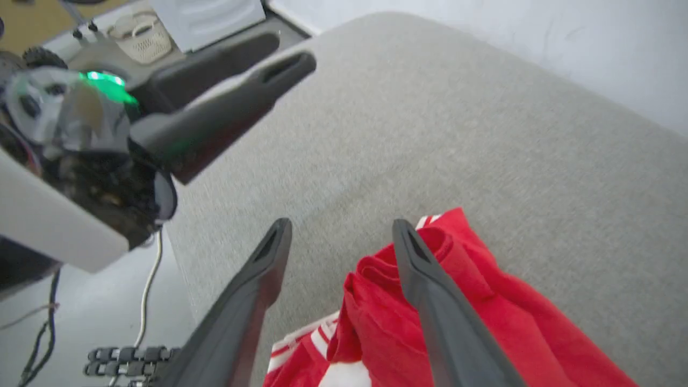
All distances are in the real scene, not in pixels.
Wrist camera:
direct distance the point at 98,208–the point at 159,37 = 1799 millimeters
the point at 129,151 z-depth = 100 millimeters
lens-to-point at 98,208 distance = 95 millimeters
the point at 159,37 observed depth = 1408 millimeters
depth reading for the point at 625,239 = 194 millimeters
